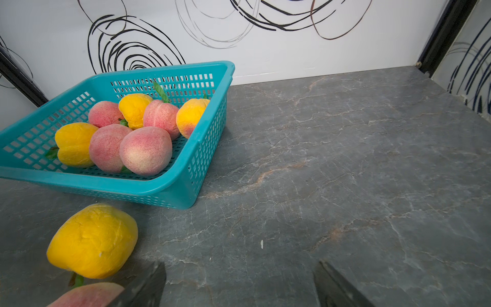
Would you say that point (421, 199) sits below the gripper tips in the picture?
no
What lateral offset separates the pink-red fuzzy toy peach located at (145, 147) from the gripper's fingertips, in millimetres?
left 146 millimetres
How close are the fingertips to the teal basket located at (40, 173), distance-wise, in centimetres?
24.3 centimetres
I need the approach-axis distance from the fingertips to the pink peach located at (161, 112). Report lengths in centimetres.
24.4 centimetres
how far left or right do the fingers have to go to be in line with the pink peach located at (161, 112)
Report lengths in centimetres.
left 15.0 centimetres
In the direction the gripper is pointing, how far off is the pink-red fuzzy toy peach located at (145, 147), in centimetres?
16.7 centimetres
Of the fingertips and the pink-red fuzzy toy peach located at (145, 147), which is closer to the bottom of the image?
the fingertips
